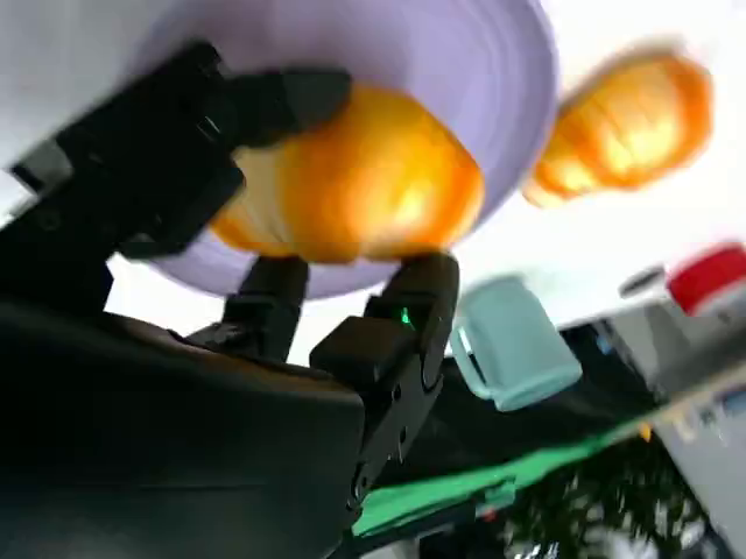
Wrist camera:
To land on the teal mug, should the purple plate @ x=474, y=58 move up or down on screen? Answer in JSON.
Answer: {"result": "down"}
Is the teal mug narrower than a width of 7 centimeters? Answer in JSON.
Answer: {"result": false}
From the camera's viewpoint, does the teal mug sit closer or farther than the purple plate @ x=474, y=58? Answer in JSON.
Answer: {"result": "farther"}
Does the teal mug need moving right or left to be centred horizontally in the frame? Answer in JSON.
Answer: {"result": "left"}
